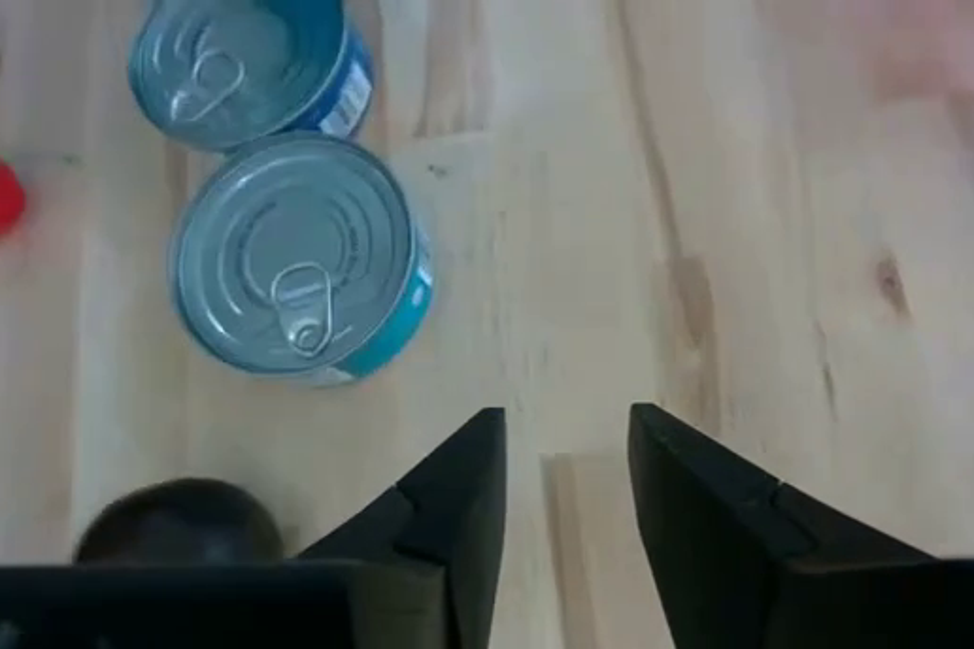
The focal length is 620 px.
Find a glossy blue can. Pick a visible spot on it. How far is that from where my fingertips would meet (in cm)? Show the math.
Where the fingertips would meet: at (581, 439), depth ≈ 10.9 cm
Glossy blue can: at (250, 66), depth ≈ 22.6 cm
Forward = object depth − fingertip depth = 22.6 − 10.9 = 11.7 cm
Right of the fingertips ≈ -11.1 cm
Down from the fingertips ≈ -11.8 cm
Total distance = √(forward² + right² + down²) = √(11.7² + (-11.1)² + (-11.8)²) = 20.0 cm
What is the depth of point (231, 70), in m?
0.226
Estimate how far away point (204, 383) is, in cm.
23.1
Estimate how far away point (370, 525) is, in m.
0.065
